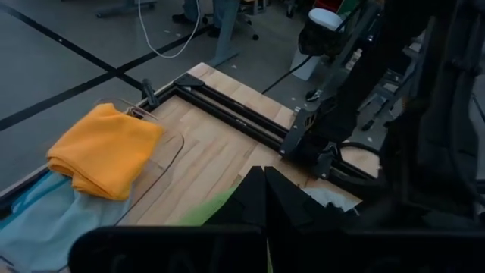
1. Sorting detections by x ascending, would the light blue towel at (57, 212) come before or after an object sitting exactly at the image centre?
Before
2. When adding a border on one side to centre the orange cloth at (100, 154), which side gets the border, left or right?
Left
